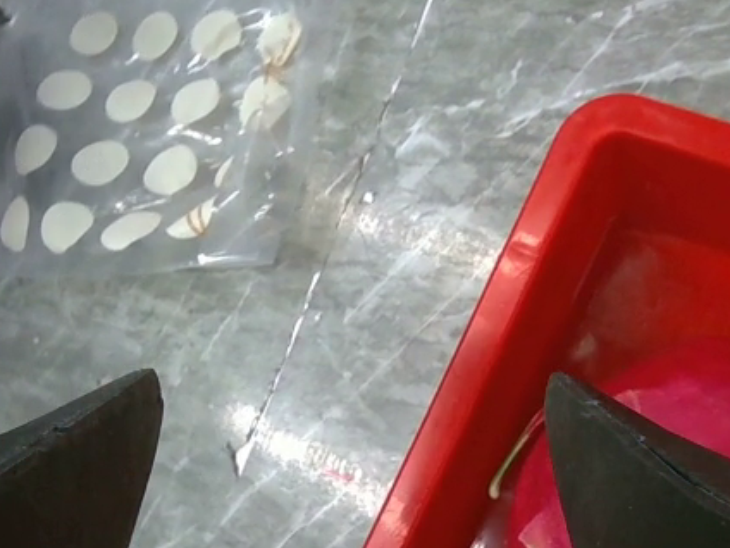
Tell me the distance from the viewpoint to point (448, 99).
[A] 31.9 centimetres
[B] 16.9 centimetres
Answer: A
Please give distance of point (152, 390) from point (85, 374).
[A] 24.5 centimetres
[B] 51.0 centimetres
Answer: A
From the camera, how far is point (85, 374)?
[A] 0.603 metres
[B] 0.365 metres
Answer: B
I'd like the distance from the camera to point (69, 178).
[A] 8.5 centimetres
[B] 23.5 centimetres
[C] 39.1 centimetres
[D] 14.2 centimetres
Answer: C
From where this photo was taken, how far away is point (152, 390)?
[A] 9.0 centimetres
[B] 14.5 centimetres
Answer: B
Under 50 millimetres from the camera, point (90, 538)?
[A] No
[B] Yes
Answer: A
